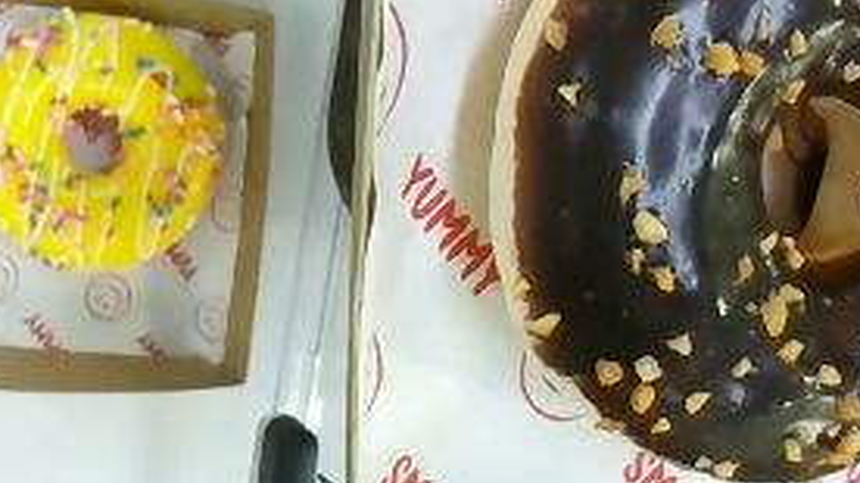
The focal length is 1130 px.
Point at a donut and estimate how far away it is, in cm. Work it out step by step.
Location: (91, 138)
Opposite edges: (80, 266), (108, 18)
Span in the image = sqrt((108 - 80)^2 + (266 - 18)^2) = 250 px
True span ≈ 9.0 cm
Distance = focal length * true span / span in the image = 1130 * 9.0 / 250 = 40.7 cm
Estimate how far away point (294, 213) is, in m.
0.45
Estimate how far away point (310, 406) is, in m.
0.47
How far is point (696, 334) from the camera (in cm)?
14.5
